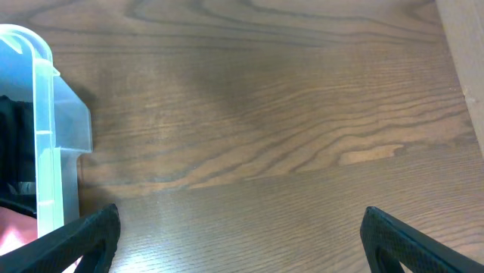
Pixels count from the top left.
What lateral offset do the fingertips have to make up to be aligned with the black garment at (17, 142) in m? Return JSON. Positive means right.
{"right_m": -0.262}

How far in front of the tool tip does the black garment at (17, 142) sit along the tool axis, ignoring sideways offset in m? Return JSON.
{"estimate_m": 0.182}

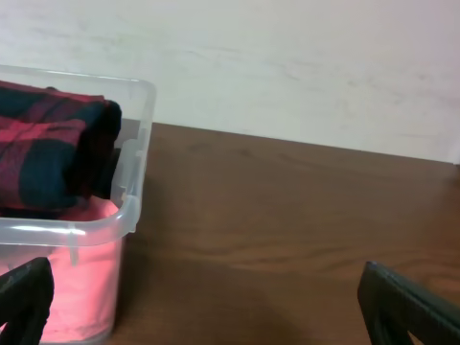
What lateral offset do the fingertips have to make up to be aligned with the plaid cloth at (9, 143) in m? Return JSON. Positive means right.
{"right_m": -0.111}

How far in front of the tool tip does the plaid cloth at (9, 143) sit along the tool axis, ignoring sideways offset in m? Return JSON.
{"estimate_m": 0.092}

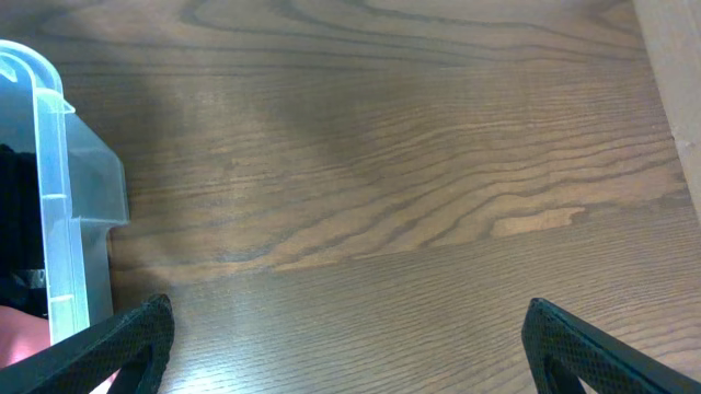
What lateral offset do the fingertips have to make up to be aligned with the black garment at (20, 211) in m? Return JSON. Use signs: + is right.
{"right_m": -0.263}

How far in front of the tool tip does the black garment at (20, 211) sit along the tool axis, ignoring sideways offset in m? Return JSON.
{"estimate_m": 0.177}

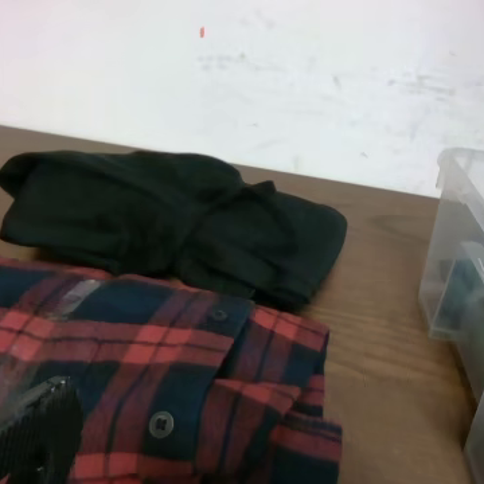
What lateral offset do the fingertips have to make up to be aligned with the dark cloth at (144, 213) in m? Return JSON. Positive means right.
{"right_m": -0.109}

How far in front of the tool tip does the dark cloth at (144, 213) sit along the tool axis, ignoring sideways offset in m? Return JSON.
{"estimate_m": 0.255}

